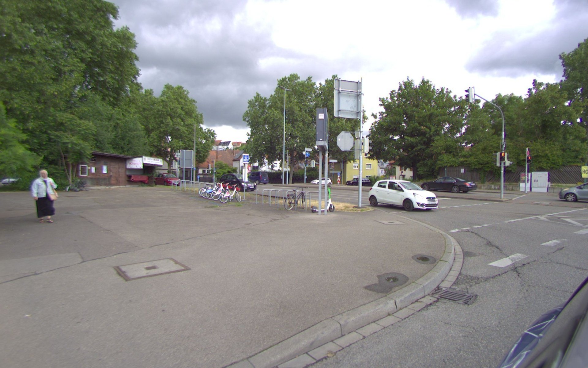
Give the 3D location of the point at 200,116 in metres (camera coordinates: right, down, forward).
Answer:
(-19.43, -13.34, 66.05)

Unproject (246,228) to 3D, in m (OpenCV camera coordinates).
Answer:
(-1.28, 1.34, 8.85)

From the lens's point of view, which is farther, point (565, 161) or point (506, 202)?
point (565, 161)

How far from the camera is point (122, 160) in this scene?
27869 mm

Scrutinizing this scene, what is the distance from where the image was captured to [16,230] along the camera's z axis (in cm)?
788

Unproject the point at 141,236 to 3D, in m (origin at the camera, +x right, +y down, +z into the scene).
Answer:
(-3.60, 1.29, 7.33)

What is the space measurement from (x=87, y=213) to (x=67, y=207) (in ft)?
11.3

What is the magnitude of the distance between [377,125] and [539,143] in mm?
22296

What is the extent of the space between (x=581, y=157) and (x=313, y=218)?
100ft

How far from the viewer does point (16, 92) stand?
2077 centimetres

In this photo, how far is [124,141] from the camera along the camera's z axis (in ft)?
101

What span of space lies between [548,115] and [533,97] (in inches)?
87.5

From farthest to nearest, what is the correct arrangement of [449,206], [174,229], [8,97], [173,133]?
[173,133] > [8,97] > [449,206] > [174,229]

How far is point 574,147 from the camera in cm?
2815

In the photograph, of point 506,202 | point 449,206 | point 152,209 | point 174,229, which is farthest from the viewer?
point 506,202

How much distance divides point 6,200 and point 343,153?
49074 millimetres

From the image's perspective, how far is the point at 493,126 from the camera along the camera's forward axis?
139ft

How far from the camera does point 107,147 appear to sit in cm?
2682

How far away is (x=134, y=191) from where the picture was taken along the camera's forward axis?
22863mm

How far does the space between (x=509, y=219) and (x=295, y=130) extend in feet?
146

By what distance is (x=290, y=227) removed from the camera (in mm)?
9147

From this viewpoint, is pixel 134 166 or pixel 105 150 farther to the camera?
pixel 134 166

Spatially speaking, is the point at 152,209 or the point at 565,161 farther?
the point at 565,161
